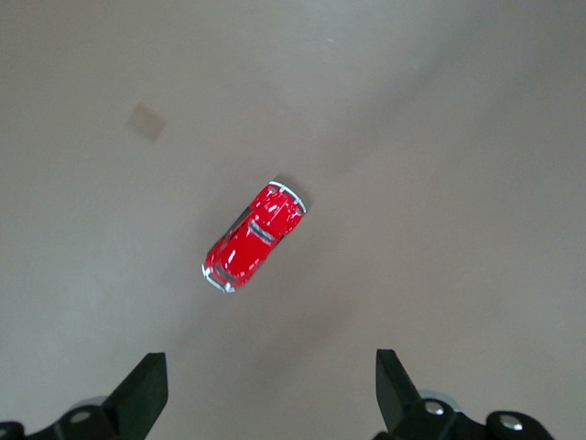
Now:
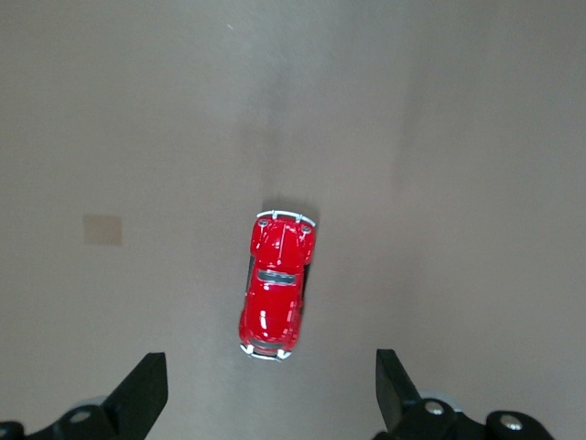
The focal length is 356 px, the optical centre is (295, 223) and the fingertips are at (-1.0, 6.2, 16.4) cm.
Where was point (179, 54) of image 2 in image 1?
[283, 33]
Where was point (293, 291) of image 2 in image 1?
[266, 248]
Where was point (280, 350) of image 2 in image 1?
[228, 284]
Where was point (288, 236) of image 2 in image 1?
[284, 210]
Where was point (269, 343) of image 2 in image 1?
[227, 275]
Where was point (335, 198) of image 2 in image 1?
[328, 201]
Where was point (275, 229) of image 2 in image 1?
[277, 199]
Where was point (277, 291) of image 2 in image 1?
[255, 242]
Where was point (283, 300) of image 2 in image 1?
[255, 251]
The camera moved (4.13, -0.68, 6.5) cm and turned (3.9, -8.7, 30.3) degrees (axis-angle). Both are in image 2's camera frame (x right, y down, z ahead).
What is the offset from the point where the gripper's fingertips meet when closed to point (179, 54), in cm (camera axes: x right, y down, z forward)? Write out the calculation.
Match in image 1: (283, 33)
Lens distortion: small
With the camera's turn undone = (283, 33) rotated by (-3.9, 8.7, -30.3) degrees = (250, 81)
Shift in x = 250 - 179 = 71 px
Pixels from centre = 250 - 295 = -45 px
Depth = (focal length × move right - pixels from centre × move ahead) / shift = (356 × 4.13 - (-45) × 6.5) / 71 = (1470.28 - (-292.5)) / 71 = 1762.78 / 71 = 24.8 cm
Right of the camera ≈ -8.2 cm
Down from the camera ≈ -11.9 cm
From the fingertips = (right, down, depth) - fingertips = (-8.2, -11.9, 24.8) - (-1.0, 6.2, 16.4) = (-7.2, -18.1, 8.4) cm
Is that point where the fingertips would close? no
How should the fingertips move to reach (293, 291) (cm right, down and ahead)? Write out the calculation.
Match in image 1: (266, 248)
Lens distortion: small
With the camera's turn undone = (266, 248) rotated by (-3.9, 8.7, -30.3) degrees = (341, 269)
Shift in x = 341 - 293 = 48 px
Pixels from centre = 341 - 295 = 46 px
Depth = (focal length × move right - pixels from centre × move ahead) / shift = (356 × 4.13 - 46 × 6.5) / 48 = (1470.28 - 299) / 48 = 1171.28 / 48 = 24.4 cm
Right of the camera = (x - centre x) × depth / focal length = (293 - 295) × 24.4 / 356 = -0.1 cm
Down from the camera = (y - centre y) × depth / focal length = (291 - 223) × 24.4 / 356 = 4.7 cm
From the fingertips = (right, down, depth) - fingertips = (-0.1, 4.7, 24.4) - (-1.0, 6.2, 16.4) = (0.9, -1.5, 8.0) cm
Is that point where the fingertips would close? no
